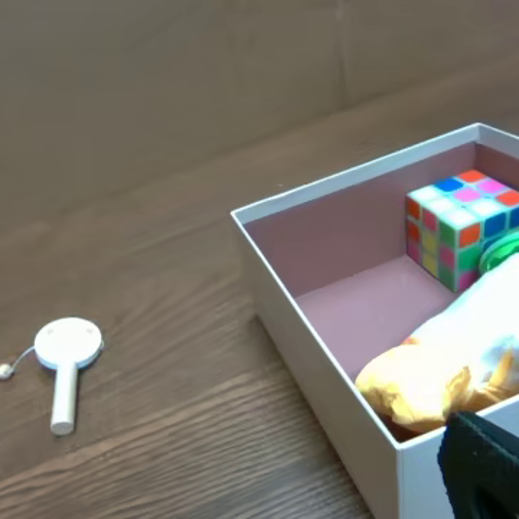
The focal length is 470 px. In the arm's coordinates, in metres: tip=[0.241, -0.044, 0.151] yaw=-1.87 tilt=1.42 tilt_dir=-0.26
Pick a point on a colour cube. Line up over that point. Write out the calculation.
Colour cube: at (466, 209)
Spot straight below the gripper: below the picture
Offset right in the picture ≈ 0.146 m
Offset up in the picture ≈ 0.213 m
Picture right, in the arm's axes = (cos(yaw), sin(yaw)) = (cos(-1.87), sin(-1.87)) = (-0.295, -0.956)
Picture up, in the arm's axes = (-sin(yaw), cos(yaw)) = (0.956, -0.295)
Move = offset right * picture right + offset up * picture up = 0.146 * (-0.295, -0.956) + 0.213 * (0.956, -0.295) = (0.161, -0.202) m
New position = tip + move = (0.241, -0.044) + (0.161, -0.202) = (0.402, -0.246) m
Length of the move = sqrt(0.161^2 + (-0.202)^2) = 0.258 m
Lined up before moving (within 0.02 m)? 0.258 >= 0.02, so no
